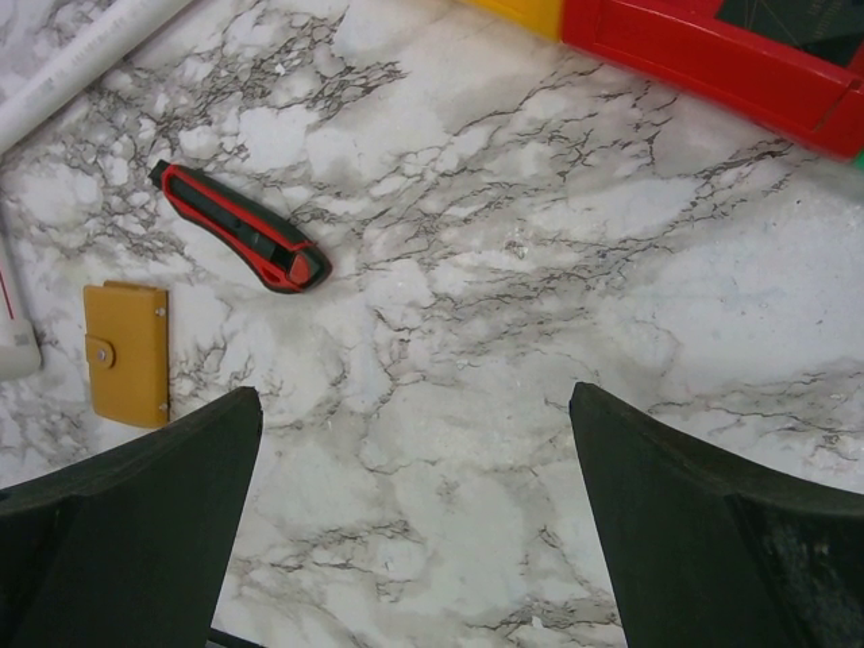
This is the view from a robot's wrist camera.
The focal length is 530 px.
Placing a thin print of this photo face down on a lightbox and looking down through the paper, which side would the wallet appear on: left or right? Answer: right
If you read the photo like a line of Hebrew text, does the wallet come before or after the middle? Answer: after
